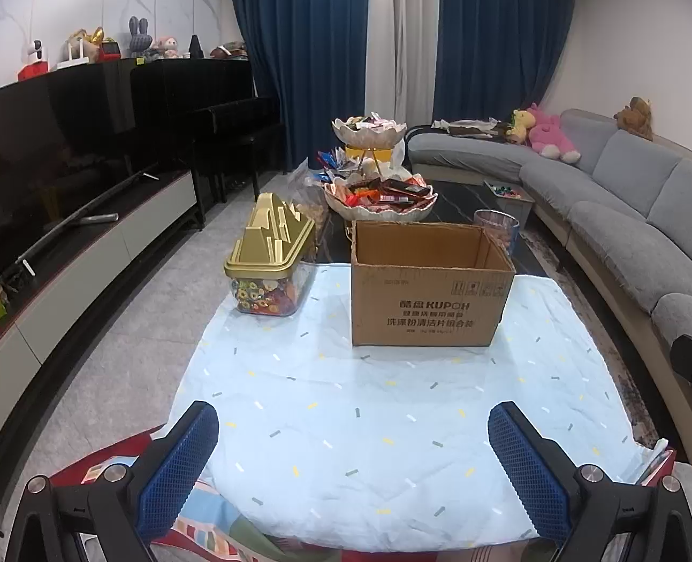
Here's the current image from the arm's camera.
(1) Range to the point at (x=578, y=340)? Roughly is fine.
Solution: 500mm
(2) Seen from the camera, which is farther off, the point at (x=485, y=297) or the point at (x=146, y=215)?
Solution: the point at (x=146, y=215)
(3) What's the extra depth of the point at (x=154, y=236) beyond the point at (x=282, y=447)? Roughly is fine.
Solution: 1063mm
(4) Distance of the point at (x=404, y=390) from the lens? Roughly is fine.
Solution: 441mm
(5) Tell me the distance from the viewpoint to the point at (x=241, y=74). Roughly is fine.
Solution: 2332mm
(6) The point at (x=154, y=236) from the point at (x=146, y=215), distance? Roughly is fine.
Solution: 135mm
